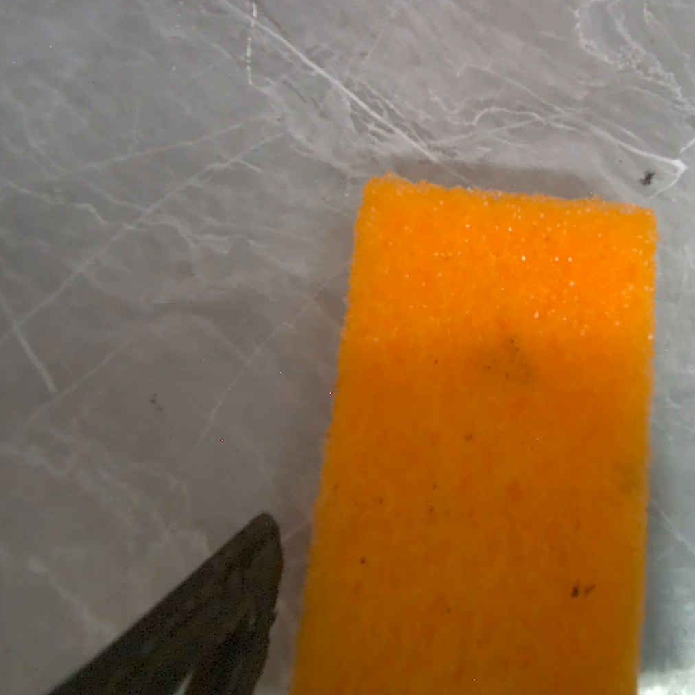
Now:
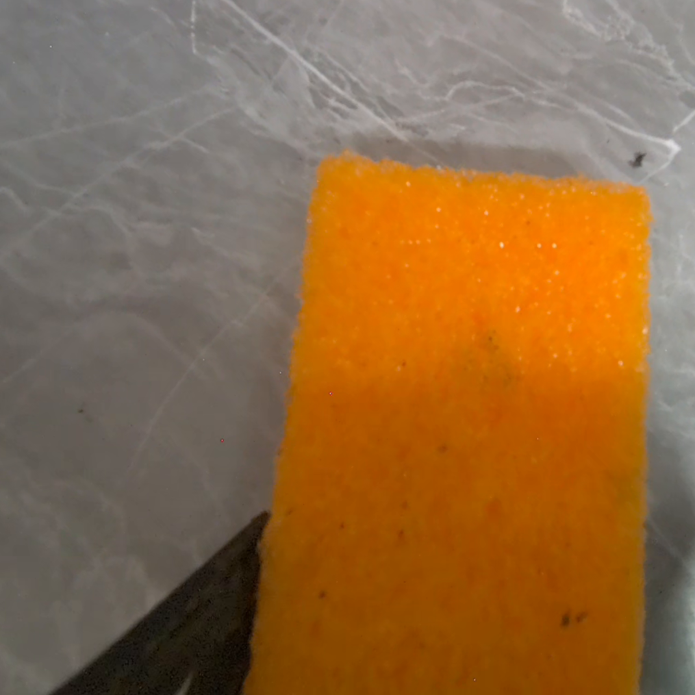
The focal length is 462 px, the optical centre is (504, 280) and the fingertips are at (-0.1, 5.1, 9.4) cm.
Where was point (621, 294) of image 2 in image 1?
[629, 304]
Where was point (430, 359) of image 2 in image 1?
[458, 358]
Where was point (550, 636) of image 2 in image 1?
[561, 605]
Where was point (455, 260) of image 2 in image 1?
[482, 271]
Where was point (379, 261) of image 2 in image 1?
[416, 270]
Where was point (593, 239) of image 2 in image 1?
[605, 254]
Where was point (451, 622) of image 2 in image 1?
[473, 590]
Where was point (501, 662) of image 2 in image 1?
[517, 627]
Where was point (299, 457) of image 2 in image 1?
[344, 440]
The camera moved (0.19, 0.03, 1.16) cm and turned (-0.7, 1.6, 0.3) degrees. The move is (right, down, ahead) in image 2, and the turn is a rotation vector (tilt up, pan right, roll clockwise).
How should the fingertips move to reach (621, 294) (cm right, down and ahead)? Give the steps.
Match in image 1: (629, 304)
Lens distortion: small
Without the rotation = (629, 304) rotated by (0.7, -1.6, -0.3) degrees = (615, 298)
Shift in x = 615 - 621 = -6 px, too small to triangulate
Depth ~ 9.3 cm
Right of the camera = (x - centre x) * depth / focal length = (621 - 504) * 9.3 / 462 = 2.4 cm
Down from the camera = (y - centre y) * depth / focal length = (294 - 280) * 9.3 / 462 = 0.3 cm
Offset = (right, down, depth) - fingertips = (2.4, 0.3, 9.3) - (-0.1, 5.1, 9.4) = (2.5, -4.8, -0.1) cm
Would closing now pinch that exact spot? no
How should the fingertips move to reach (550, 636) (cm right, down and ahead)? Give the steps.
Match in image 1: (561, 605)
Lens distortion: small
Without the rotation = (561, 605) rotated by (0.7, -1.6, -0.3) degrees = (549, 595)
Shift in y = 595 - 636 = -41 px
Pixels from centre = 595 - 280 = 315 px
Depth = (focal length * move down - pixels from centre * move ahead) / shift = (462 * 0.03 - 315 * 1.16) / (-41) = (13.86 - 365.4) / (-41) = -351.54 / (-41) = 8.6 cm
Right of the camera ~ 0.9 cm
Down from the camera ~ 6.2 cm
Offset = (right, down, depth) - fingertips = (0.9, 6.2, 8.6) - (-0.1, 5.1, 9.4) = (1.0, 1.1, -0.8) cm
Would closing now pinch that exact spot? yes
